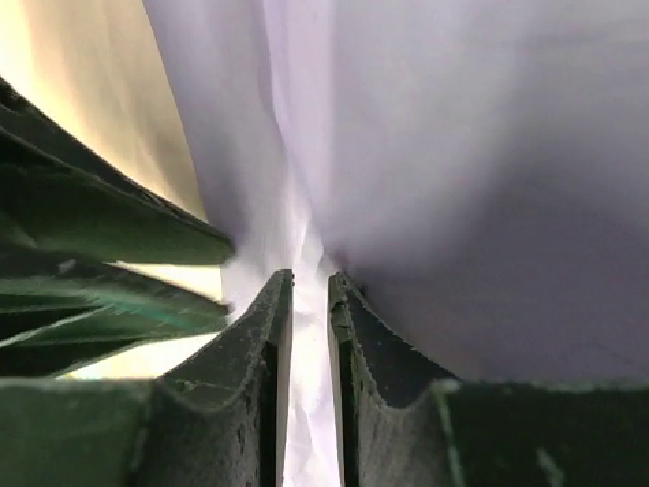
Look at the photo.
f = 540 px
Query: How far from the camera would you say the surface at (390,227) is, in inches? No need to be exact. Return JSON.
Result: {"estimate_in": 5}
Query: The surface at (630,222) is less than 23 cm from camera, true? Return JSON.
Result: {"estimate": true}
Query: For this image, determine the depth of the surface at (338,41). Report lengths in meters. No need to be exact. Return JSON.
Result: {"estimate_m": 0.12}
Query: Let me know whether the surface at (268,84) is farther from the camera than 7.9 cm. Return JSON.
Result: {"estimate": true}
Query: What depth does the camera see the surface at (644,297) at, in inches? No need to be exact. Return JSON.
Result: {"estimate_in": 4}
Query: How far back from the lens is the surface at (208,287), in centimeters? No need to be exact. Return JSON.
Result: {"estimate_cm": 20}
